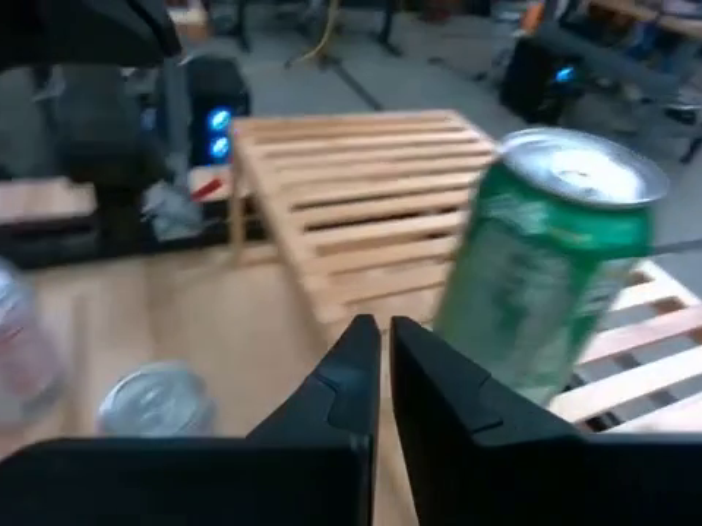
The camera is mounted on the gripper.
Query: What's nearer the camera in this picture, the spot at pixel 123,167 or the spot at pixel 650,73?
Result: the spot at pixel 123,167
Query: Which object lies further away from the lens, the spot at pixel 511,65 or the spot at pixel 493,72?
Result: the spot at pixel 493,72
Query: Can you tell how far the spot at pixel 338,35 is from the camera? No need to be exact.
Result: approx. 4.7 m
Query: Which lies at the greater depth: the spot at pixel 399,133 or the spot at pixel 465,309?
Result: the spot at pixel 399,133
